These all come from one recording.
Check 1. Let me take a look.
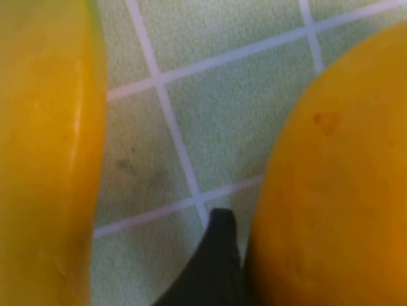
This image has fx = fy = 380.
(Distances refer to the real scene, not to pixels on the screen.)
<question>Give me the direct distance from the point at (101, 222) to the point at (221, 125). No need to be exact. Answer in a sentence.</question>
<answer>The point at (101, 222) and the point at (221, 125) are 5 cm apart.</answer>
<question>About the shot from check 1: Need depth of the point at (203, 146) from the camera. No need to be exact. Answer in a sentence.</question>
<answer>The estimated depth of the point at (203, 146) from the camera is 12 cm.</answer>
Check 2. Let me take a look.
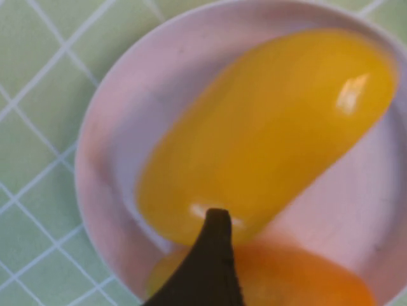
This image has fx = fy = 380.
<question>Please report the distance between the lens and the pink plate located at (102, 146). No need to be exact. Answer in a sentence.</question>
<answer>The image puts the pink plate located at (102, 146) at a depth of 21 cm.</answer>
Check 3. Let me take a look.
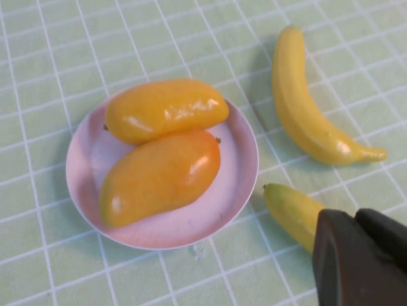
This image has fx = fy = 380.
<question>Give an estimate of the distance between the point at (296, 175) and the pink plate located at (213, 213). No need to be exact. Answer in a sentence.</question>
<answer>A straight line from the point at (296, 175) to the pink plate located at (213, 213) would be 9 cm long.</answer>
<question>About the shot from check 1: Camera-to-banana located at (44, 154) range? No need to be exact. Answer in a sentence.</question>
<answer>The depth of the banana located at (44, 154) is 9 cm.</answer>
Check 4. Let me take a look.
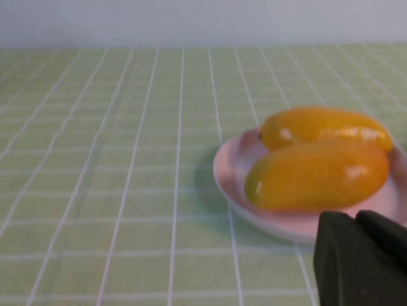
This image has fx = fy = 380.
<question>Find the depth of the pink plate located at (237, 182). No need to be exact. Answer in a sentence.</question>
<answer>The pink plate located at (237, 182) lies at roughly 36 cm from the camera.</answer>
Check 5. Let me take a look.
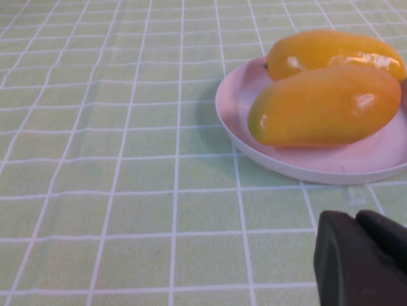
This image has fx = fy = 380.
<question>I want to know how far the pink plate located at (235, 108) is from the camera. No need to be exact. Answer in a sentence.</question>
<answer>The pink plate located at (235, 108) is at a depth of 36 cm.</answer>
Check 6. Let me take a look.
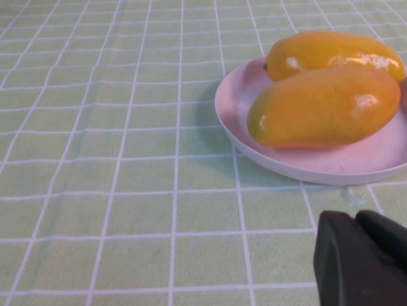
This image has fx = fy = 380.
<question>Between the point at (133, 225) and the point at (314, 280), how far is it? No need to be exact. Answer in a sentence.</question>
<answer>From the point at (314, 280) to the point at (133, 225) it is 12 cm.</answer>
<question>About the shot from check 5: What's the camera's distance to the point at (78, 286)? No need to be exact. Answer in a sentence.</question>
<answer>The camera is separated from the point at (78, 286) by 24 cm.</answer>
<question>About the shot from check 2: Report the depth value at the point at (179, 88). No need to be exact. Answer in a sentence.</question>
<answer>The distance from the camera to the point at (179, 88) comes out to 20 cm.</answer>
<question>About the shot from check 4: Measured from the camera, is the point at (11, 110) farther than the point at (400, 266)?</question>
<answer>Yes.</answer>
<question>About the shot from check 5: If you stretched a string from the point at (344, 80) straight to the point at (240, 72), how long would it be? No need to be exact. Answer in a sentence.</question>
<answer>The vector from the point at (344, 80) to the point at (240, 72) has a length of 11 cm.</answer>
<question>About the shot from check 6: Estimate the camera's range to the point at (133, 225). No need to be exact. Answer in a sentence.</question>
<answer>The point at (133, 225) lies at roughly 27 cm from the camera.</answer>
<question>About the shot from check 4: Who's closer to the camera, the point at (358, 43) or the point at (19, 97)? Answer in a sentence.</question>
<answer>Between the point at (358, 43) and the point at (19, 97), the lens is nearest to the point at (19, 97).</answer>
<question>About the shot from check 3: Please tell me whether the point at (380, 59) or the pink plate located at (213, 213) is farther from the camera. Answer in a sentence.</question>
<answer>When the point at (380, 59) and the pink plate located at (213, 213) are compared by camera distance, the farther is the point at (380, 59).</answer>
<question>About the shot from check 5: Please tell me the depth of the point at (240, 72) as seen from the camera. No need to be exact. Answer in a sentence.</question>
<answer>Seen from the camera, the point at (240, 72) lies at a depth of 37 cm.</answer>
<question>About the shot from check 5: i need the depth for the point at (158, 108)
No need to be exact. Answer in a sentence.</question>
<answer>From the lens, the point at (158, 108) is about 37 cm away.</answer>
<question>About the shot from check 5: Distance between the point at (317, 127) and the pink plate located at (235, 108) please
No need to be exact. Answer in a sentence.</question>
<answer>The 3D distance between the point at (317, 127) and the pink plate located at (235, 108) comes to 10 cm.</answer>
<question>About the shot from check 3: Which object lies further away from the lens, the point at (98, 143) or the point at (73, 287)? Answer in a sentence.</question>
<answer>Of the two, the point at (98, 143) and the point at (73, 287), the farther is the point at (98, 143).</answer>
